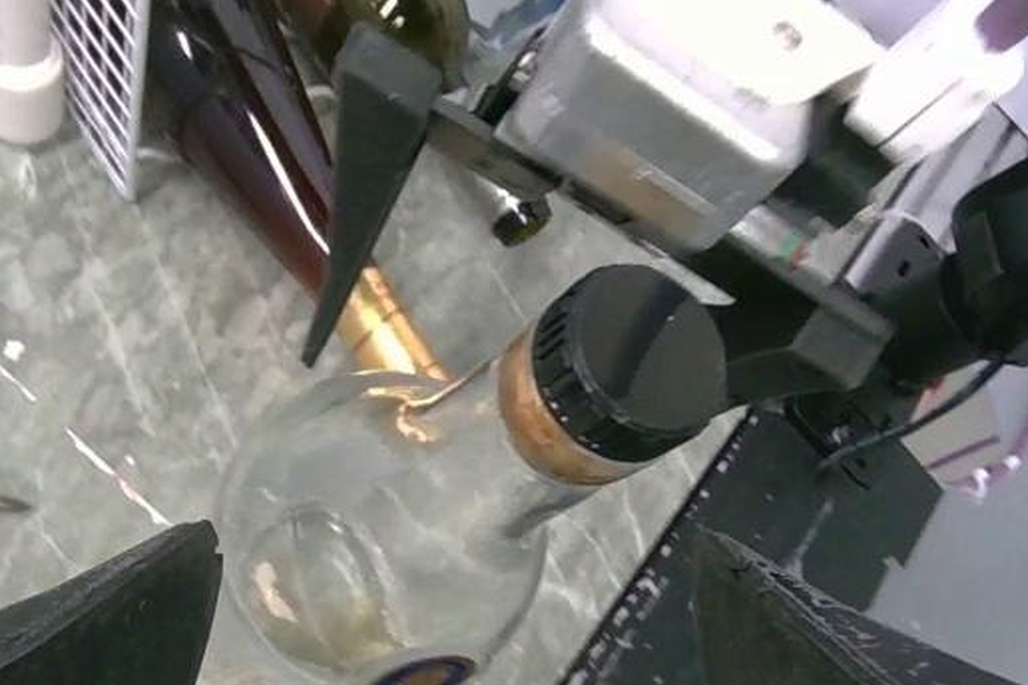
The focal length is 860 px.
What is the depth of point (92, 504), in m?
0.324
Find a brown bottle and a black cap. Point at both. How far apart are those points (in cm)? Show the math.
Brown bottle: pixel (246, 128), depth ≈ 33.0 cm
Black cap: pixel (628, 347), depth ≈ 12.3 cm
Offset in the image plane ≈ 15.7 cm
Depth offset = 33.0 - 12.3 = 20.7 cm
Distance = √(offset in the image plane² + depth offset²) = √(15.7² + 20.7²) = 26.0 cm
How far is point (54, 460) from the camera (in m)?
0.323
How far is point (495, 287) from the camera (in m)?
0.428
